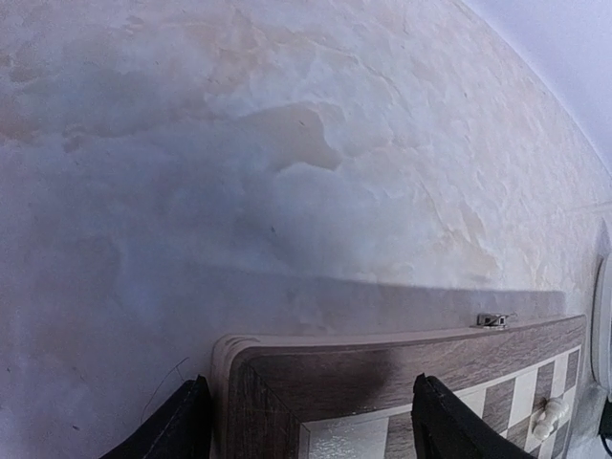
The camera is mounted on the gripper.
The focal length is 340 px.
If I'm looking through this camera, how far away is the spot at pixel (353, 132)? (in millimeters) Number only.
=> 139
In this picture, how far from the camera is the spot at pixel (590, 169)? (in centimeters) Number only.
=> 33.6
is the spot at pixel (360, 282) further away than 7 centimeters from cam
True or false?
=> true
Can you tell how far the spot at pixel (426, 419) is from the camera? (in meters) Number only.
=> 0.081
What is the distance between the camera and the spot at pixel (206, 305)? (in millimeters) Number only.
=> 102
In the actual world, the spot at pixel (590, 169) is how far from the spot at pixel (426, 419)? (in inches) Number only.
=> 17.7
